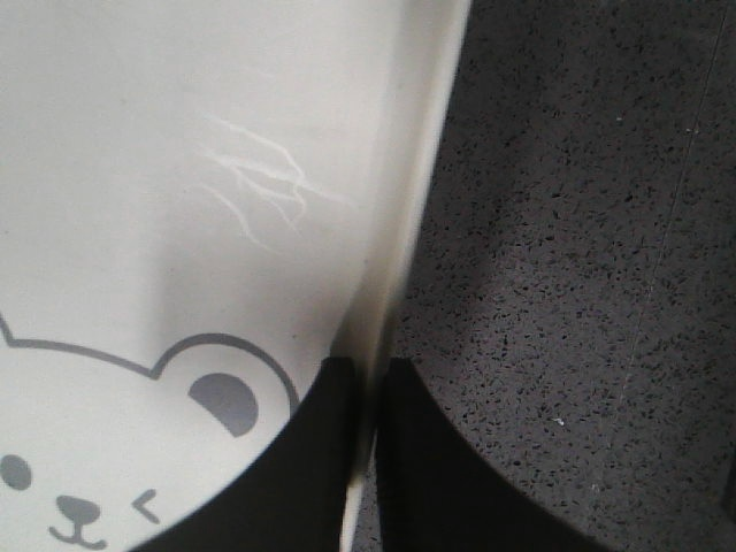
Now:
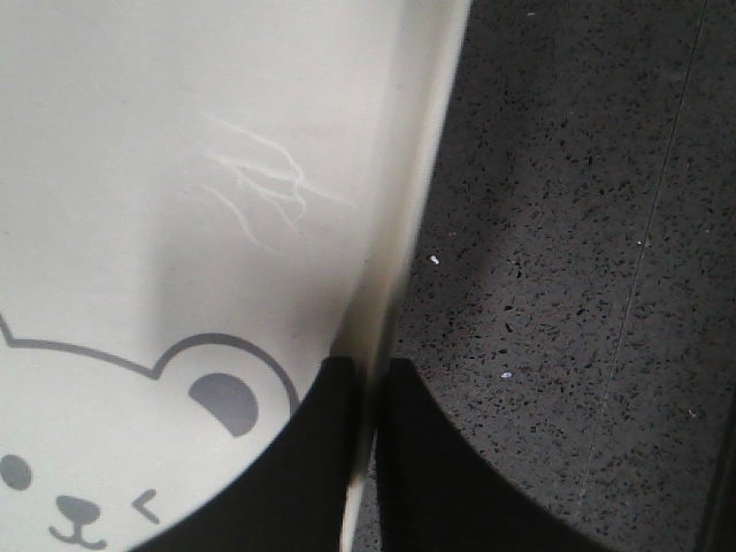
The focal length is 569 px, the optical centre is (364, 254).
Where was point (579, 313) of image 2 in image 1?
[626, 200]
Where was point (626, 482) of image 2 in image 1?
[672, 367]
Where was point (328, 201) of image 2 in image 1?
moved
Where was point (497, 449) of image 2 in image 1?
[543, 335]
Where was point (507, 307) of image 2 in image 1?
[554, 195]
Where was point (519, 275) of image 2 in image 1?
[566, 164]
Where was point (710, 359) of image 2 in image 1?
out of view
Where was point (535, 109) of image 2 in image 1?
[584, 0]
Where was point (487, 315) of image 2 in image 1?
[534, 204]
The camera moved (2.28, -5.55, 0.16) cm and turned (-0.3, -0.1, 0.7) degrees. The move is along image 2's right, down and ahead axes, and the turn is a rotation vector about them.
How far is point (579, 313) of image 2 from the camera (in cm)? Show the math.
Same point in image 1: (626, 200)
Lens distortion: small
Without the rotation = (626, 200) rotated by (0.3, 0.1, -0.7) degrees = (627, 194)
Disparity in y = 194 − 313 = -119 px
Pixels from centre = 194 − 254 = -60 px
Depth = (focal length × move down − pixels from centre × move ahead) / disparity = (569 × (-5.55) − (-60) × 0.16) / (-119) = (-3157.95 − (-9.6)) / (-119) = -3148.35 / (-119) = 26.5 cm
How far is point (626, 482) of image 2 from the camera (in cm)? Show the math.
Same point in image 1: (672, 367)
Lens distortion: small
Without the rotation = (672, 367) rotated by (0.3, 0.1, -0.7) degrees = (674, 360)
Disparity in y = 360 − 482 = -122 px
Pixels from centre = 360 − 254 = 106 px
Depth = (focal length × move down − pixels from centre × move ahead) / disparity = (569 × (-5.55) − 106 × 0.16) / (-122) = (-3157.95 − 16.96) / (-122) = -3174.91 / (-122) = 26.0 cm
